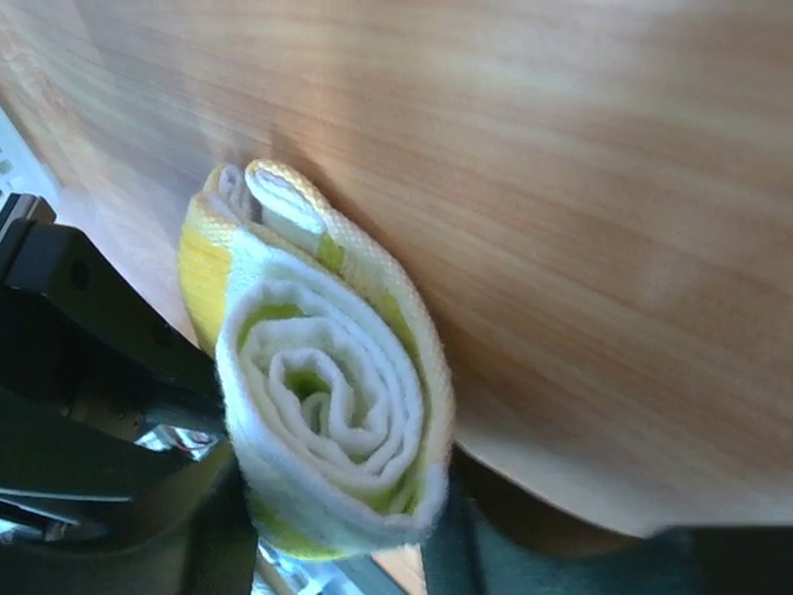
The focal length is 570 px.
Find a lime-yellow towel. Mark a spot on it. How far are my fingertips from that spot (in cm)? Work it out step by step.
Where the fingertips would meet: at (339, 424), depth ≈ 14.9 cm
Lime-yellow towel: at (315, 327), depth ≈ 11.1 cm
Forward = object depth − fingertip depth = 11.1 − 14.9 = -3.8 cm
Right of the fingertips ≈ -0.4 cm
Down from the fingertips ≈ -2.4 cm
Straight-line distance = √(forward² + right² + down²) = √((-3.8)² + (-0.4)² + (-2.4)²) = 4.5 cm
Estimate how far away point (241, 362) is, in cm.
10.6
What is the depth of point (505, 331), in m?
0.098
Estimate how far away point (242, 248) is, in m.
0.121
